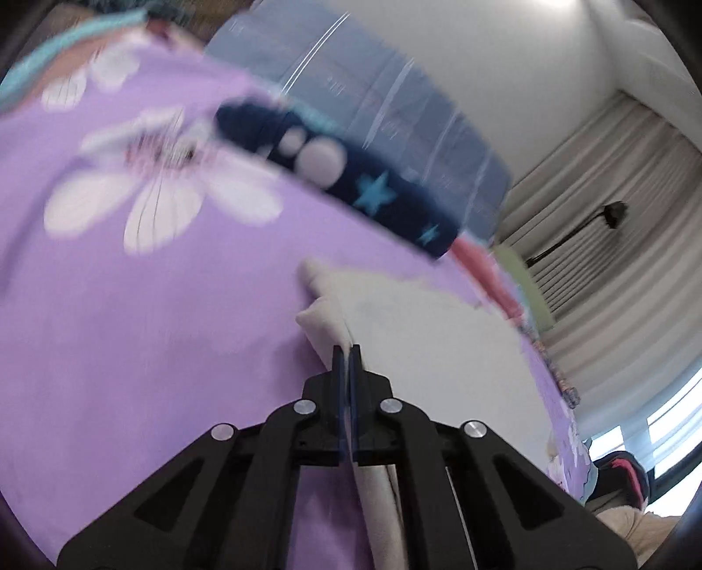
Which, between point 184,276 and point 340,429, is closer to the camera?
point 340,429

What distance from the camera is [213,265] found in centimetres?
14.6

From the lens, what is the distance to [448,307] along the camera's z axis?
26.1cm

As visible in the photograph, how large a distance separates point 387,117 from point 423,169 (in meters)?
0.257

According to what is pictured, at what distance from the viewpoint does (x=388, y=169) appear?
0.334 meters

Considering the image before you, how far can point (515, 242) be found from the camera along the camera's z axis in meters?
1.438

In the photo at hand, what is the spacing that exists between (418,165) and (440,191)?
0.167m

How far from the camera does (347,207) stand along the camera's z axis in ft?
1.126

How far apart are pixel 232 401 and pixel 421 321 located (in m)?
0.154

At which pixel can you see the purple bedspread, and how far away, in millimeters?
[154, 329], 104 millimeters

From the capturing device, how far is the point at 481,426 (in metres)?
0.062

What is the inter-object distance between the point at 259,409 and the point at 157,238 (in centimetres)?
11.6

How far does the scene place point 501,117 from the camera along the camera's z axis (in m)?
1.097

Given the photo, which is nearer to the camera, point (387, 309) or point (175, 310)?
point (175, 310)

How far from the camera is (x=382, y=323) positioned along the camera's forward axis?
17.9 centimetres

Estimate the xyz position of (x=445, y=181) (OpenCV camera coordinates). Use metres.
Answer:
(0.408, -0.438, 1.029)

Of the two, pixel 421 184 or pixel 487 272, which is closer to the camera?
pixel 421 184

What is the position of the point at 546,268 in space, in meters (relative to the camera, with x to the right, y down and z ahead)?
(1.123, -0.099, 1.237)
